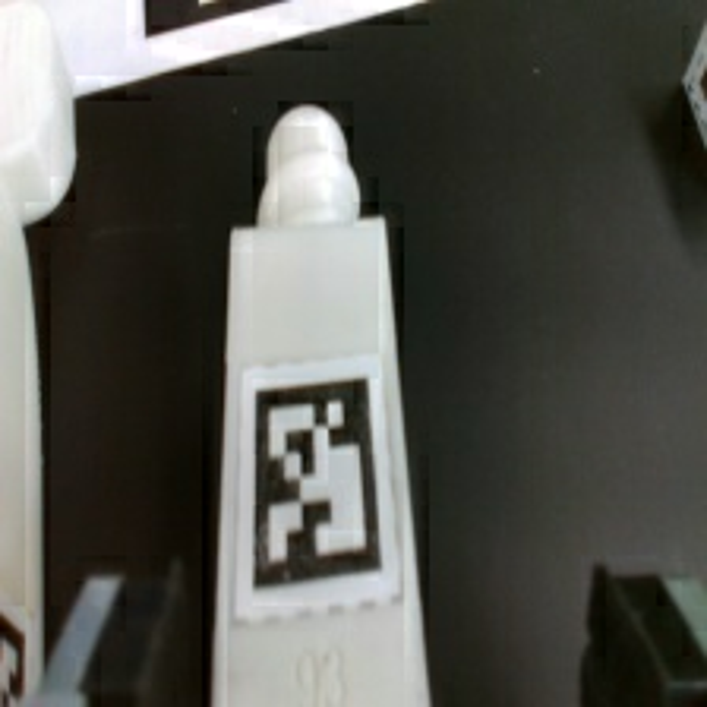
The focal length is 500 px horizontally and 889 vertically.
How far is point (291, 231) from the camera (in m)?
0.095
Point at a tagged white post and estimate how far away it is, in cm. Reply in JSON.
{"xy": [317, 348], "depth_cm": 8.7}
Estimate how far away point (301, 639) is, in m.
0.071
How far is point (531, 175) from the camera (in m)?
0.147
